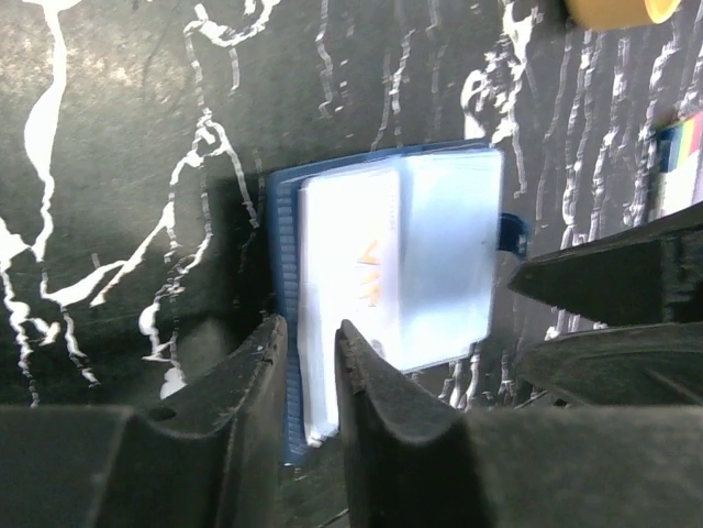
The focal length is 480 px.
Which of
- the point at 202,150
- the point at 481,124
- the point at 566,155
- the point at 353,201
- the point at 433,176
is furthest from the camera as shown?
the point at 566,155

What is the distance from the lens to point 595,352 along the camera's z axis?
0.152m

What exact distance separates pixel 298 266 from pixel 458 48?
0.139 meters

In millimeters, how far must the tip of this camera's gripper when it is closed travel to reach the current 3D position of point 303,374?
22

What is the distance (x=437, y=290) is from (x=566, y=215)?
0.596ft

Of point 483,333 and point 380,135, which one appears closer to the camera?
point 380,135

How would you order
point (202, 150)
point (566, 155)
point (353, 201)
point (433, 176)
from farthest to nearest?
point (566, 155) > point (433, 176) > point (353, 201) > point (202, 150)

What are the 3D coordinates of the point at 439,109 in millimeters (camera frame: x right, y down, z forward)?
(41, -72, 224)

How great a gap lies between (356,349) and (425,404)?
5.4cm

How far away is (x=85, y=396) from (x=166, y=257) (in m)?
0.047

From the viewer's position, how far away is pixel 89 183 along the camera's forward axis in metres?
0.122

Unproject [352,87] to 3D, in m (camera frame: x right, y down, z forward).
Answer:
(0.000, -0.068, 0.183)

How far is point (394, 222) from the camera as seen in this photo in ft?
0.616

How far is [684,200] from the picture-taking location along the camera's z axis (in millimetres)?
539

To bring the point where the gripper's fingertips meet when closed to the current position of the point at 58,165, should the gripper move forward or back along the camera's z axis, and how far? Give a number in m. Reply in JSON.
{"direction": "back", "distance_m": 0.032}

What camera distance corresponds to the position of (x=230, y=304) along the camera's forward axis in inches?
6.37

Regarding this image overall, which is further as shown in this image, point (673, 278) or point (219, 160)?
point (673, 278)

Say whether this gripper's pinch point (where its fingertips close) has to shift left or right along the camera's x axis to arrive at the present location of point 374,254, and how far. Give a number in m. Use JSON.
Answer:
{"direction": "right", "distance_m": 0.022}

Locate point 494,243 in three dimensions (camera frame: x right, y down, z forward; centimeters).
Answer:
(6.9, -1.0, 23.7)

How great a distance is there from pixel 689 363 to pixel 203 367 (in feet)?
0.453

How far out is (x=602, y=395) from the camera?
0.158 meters

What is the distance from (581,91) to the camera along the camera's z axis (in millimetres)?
330

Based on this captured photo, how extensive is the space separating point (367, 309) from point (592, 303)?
93mm

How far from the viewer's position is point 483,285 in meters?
0.243

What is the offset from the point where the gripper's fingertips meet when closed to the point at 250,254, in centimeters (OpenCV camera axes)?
(-2.1, -2.2, 1.5)

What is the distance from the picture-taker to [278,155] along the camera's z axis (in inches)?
6.49

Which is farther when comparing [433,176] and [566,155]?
[566,155]
